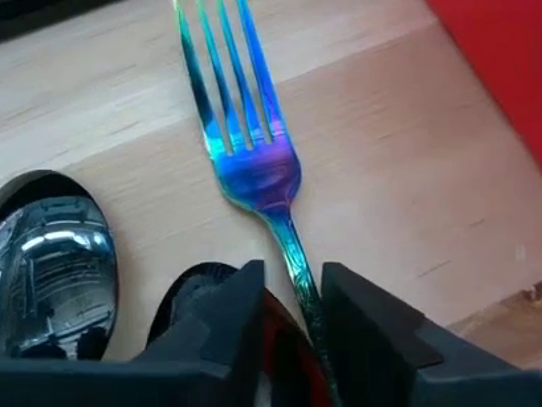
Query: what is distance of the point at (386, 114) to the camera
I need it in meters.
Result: 0.134
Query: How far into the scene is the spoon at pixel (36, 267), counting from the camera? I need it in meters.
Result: 0.102
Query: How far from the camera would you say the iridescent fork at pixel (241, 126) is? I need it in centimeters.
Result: 12.2
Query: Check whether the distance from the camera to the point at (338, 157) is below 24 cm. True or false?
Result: True.
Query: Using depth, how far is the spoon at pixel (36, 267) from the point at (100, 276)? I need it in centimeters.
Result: 1.6
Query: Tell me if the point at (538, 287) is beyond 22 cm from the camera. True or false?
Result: False.
